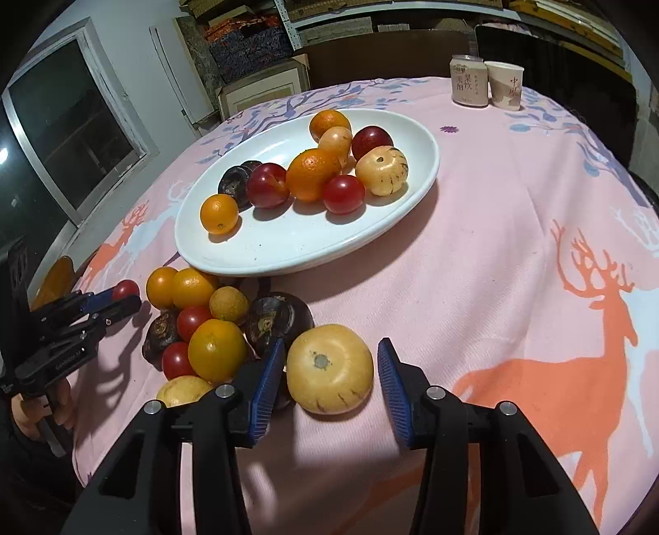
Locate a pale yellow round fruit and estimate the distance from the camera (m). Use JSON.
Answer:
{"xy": [330, 368], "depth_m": 0.102}

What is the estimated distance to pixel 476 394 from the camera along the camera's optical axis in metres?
0.092

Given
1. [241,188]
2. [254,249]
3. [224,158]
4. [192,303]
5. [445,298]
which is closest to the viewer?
[445,298]

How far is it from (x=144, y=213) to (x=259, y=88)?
49.41 inches

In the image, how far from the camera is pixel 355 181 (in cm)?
17.0

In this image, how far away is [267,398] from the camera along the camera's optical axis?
0.083m

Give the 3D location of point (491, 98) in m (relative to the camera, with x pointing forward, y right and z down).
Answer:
(0.310, 0.298, -0.340)

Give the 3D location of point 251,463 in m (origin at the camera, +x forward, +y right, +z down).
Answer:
(0.106, -0.043, 0.099)

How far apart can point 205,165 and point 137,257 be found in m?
0.215

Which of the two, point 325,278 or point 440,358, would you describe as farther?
point 325,278

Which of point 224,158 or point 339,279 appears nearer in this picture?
point 339,279

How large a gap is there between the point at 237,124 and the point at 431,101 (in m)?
0.443

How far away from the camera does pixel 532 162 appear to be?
7.16 inches

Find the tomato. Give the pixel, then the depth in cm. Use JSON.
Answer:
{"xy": [126, 289], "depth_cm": 17.6}

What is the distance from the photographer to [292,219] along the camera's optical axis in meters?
0.204

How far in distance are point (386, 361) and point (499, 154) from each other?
25.6 cm

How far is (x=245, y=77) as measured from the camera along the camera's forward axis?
3.525 ft

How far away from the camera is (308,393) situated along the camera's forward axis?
101mm

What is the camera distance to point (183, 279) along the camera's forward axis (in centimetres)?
16.3
